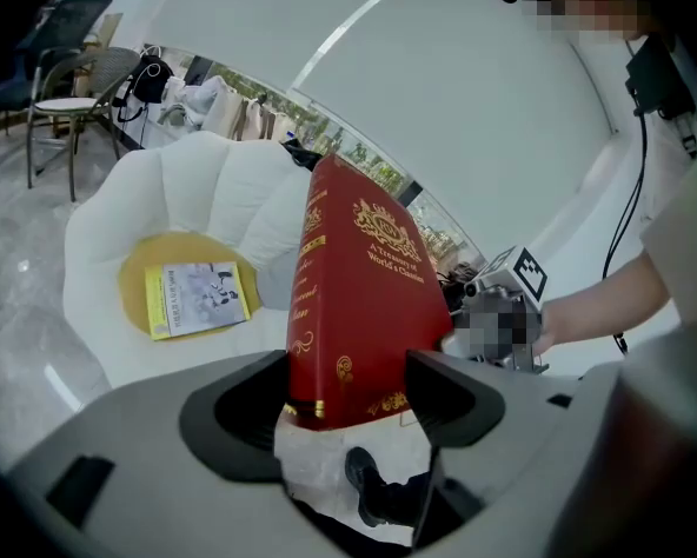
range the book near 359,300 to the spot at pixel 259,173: 0.578 m
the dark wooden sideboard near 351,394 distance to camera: no dark wooden sideboard in view
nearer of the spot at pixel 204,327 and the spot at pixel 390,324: the spot at pixel 390,324
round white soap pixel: not in the image
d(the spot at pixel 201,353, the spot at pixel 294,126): 1.362 m
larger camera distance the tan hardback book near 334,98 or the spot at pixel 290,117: not in frame
